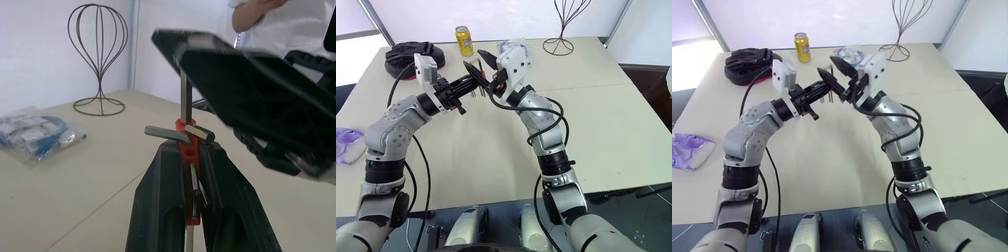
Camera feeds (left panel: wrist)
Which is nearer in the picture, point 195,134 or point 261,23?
point 195,134

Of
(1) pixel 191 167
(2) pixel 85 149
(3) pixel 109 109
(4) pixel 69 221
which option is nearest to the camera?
(1) pixel 191 167

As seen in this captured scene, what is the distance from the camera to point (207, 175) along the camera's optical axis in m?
0.068

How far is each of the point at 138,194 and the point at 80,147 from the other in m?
0.413

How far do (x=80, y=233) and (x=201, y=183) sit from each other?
25.3 centimetres

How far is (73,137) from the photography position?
1.457 feet

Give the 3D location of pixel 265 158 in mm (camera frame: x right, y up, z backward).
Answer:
(44, -14, -94)

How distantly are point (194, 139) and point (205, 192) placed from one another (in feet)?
0.080

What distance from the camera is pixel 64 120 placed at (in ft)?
1.633

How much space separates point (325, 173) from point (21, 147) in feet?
1.529

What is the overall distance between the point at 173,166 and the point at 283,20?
0.875 m

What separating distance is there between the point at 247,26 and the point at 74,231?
2.924 feet

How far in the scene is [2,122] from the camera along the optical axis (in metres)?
0.447

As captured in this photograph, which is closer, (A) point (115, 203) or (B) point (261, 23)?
(A) point (115, 203)

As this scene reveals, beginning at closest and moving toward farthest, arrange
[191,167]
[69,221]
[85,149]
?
[191,167] < [69,221] < [85,149]

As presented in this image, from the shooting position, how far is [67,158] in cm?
39.9

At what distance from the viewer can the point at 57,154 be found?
1.342 ft

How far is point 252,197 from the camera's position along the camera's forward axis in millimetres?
63

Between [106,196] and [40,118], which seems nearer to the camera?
[106,196]

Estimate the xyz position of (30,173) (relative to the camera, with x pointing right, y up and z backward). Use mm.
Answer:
(-237, -78, -350)

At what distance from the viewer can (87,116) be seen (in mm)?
593

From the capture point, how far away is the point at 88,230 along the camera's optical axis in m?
0.266

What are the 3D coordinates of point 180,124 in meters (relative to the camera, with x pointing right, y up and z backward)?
(0.005, 0.001, -0.093)
